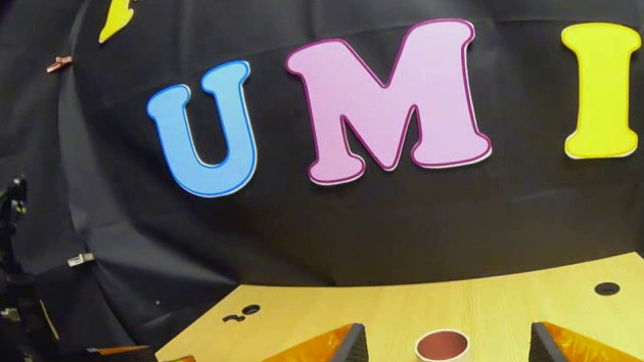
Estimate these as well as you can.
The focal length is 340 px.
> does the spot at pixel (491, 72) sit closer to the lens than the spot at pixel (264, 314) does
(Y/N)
Y
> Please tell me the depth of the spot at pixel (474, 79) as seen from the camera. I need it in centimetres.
51.4
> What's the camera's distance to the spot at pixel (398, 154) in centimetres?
59.9
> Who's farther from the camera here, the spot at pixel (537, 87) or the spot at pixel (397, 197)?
spot at pixel (397, 197)
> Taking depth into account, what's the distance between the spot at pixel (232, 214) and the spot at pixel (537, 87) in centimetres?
73.9
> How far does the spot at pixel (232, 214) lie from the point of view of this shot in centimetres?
79.7
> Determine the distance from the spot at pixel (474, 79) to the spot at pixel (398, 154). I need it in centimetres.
21.4
